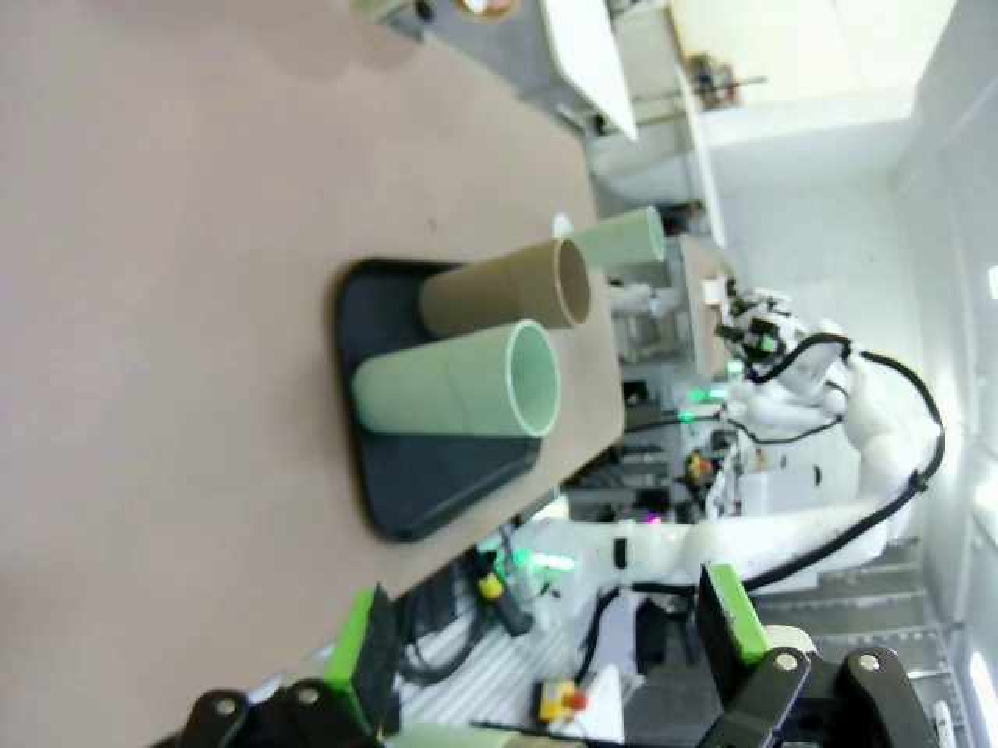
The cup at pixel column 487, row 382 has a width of 0.074m.
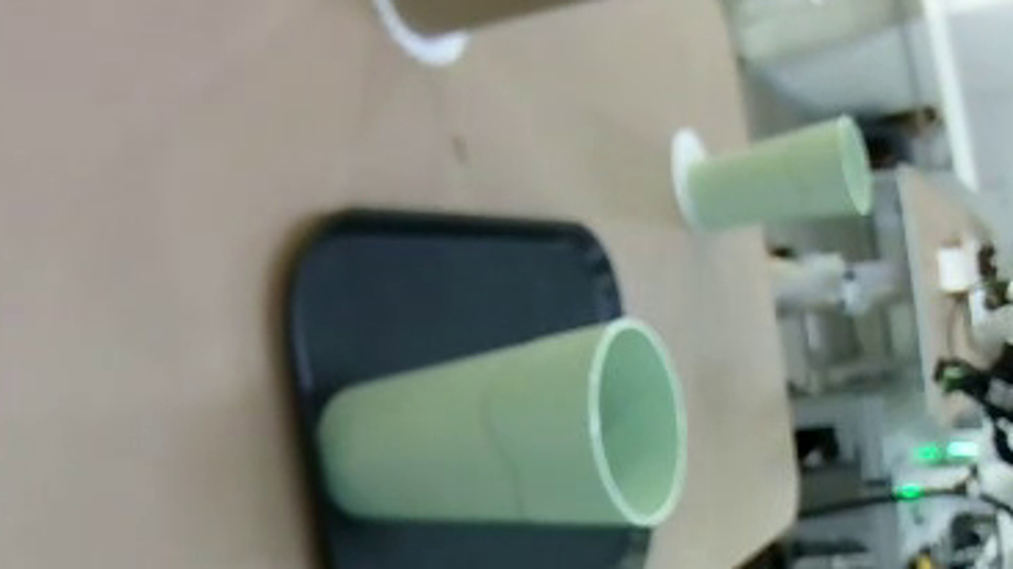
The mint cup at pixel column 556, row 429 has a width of 0.072m.
